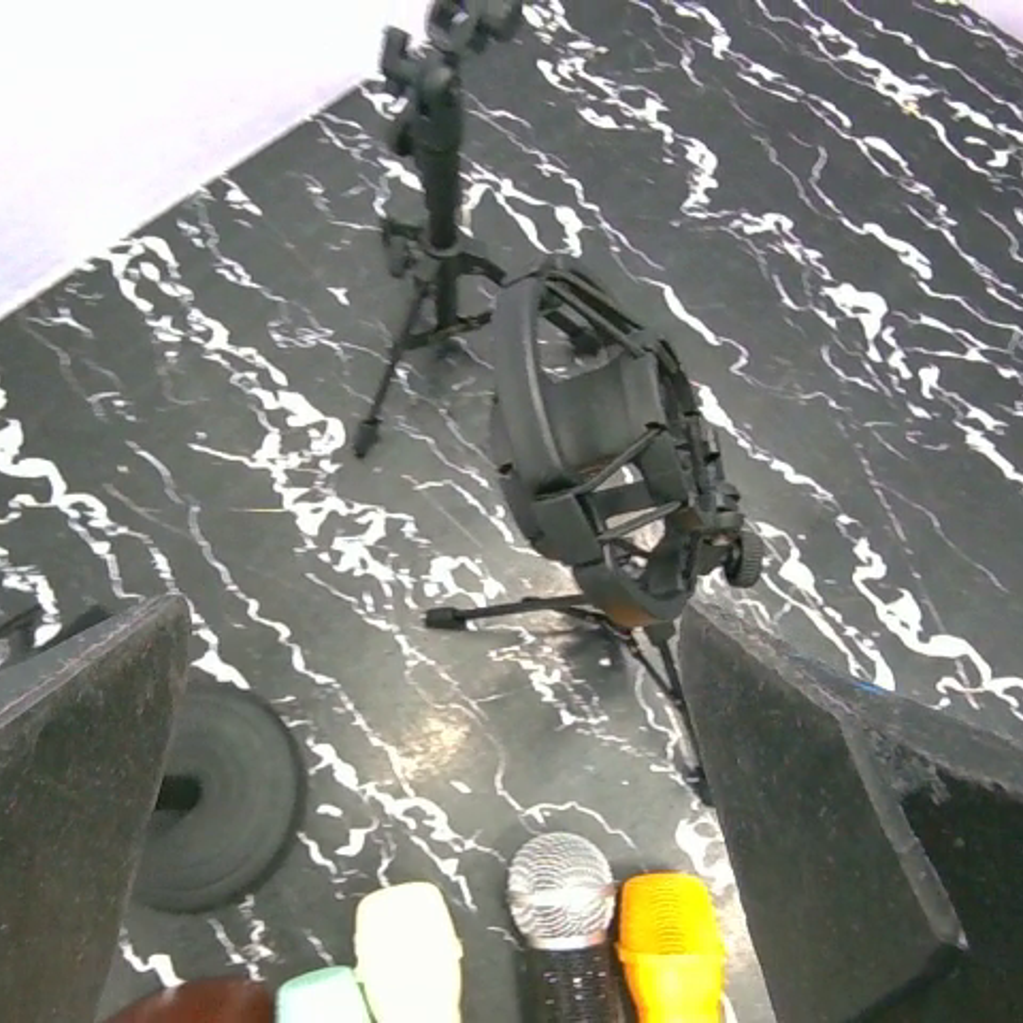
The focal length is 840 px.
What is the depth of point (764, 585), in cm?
46.9
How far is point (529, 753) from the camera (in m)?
0.442
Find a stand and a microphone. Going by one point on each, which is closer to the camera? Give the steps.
Stand: pixel (433, 256), depth ≈ 43.3 cm
Microphone: pixel (561, 894), depth ≈ 37.2 cm
Compare the depths: 37.2 < 43.3
Closer: microphone
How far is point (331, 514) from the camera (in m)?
0.489
